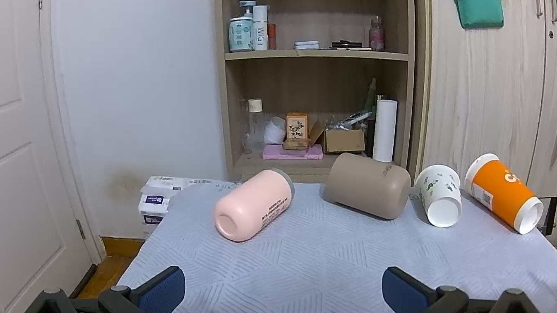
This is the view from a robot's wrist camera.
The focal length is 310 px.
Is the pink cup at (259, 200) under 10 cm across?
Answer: Yes
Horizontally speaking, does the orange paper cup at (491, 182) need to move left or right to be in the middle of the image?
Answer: left
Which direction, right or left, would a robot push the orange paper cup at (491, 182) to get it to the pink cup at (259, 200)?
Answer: left
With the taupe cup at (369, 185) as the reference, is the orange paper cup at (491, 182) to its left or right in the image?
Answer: right
